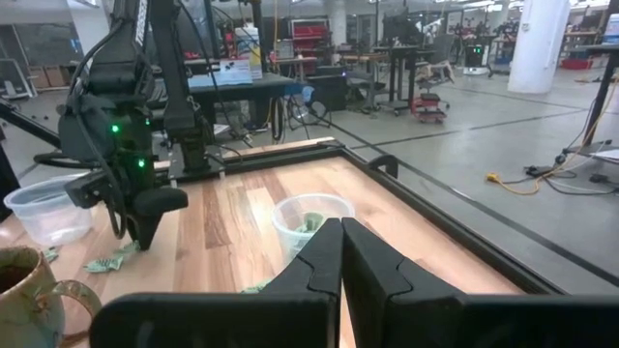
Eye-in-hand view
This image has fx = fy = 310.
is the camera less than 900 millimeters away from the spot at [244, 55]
No.
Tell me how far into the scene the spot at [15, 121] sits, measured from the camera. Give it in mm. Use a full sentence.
From the viewpoint of this photo, the spot at [15, 121] is 578 millimeters away.
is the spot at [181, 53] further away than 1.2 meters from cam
No.
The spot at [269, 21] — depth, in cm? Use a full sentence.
The spot at [269, 21] is at a depth of 459.1 centimeters.
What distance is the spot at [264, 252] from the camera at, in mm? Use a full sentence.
The spot at [264, 252] is at a depth of 468 millimeters.
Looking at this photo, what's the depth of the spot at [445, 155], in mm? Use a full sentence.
The depth of the spot at [445, 155] is 3157 millimeters.
